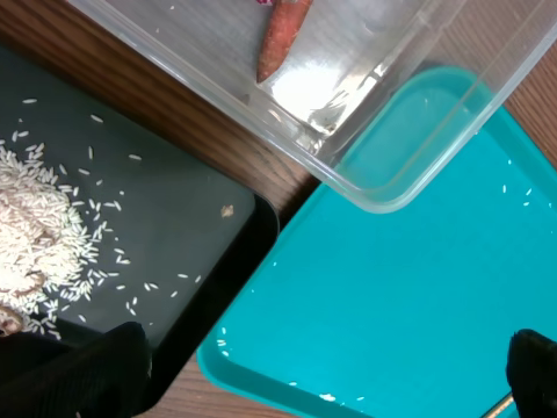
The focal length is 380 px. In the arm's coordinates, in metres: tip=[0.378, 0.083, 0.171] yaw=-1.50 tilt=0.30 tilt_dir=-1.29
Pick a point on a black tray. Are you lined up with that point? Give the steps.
Black tray: pixel (180, 238)
Going straight down, the gripper lands at: (252, 162)
Gap right in the picture ≈ -0.052 m
Gap up in the picture ≈ -0.048 m
Picture right, in the arm's axes = (cos(yaw), sin(yaw)) = (cos(-1.50), sin(-1.50)) = (0.071, -0.997)
Picture up, in the arm's axes = (-sin(yaw), cos(yaw)) = (0.997, 0.071)
Move = gap right × picture right + gap up × picture up = -0.052 × (0.071, -0.997) + (-0.048) × (0.997, 0.071) = (-0.052, 0.048) m
New position = tip + move = (0.378, 0.083) + (-0.052, 0.048) = (0.326, 0.131) m
Length of the move = √((-0.052)² + 0.048²) = 0.071 m
Lined up (within 0.02 m)? 0.071 ≥ 0.02, so no
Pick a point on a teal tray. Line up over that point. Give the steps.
Teal tray: pixel (386, 301)
Going straight down, the gripper lands at: (252, 162)
Gap right in the picture ≈ 0.108 m
Gap up in the picture ≈ -0.132 m
Picture right, in the arm's axes = (cos(yaw), sin(yaw)) = (cos(-1.50), sin(-1.50)) = (0.071, -0.997)
Picture up, in the arm's axes = (-sin(yaw), cos(yaw)) = (0.997, 0.071)
Move = gap right × picture right + gap up × picture up = 0.108 × (0.071, -0.997) + (-0.132) × (0.997, 0.071) = (-0.124, -0.117) m
New position = tip + move = (0.378, 0.083) + (-0.124, -0.117) = (0.254, -0.034) m
Length of the move = √((-0.124)² + (-0.117)²) = 0.170 m
Lined up to begin with (within 0.02 m)? 0.170 ≥ 0.02, so no
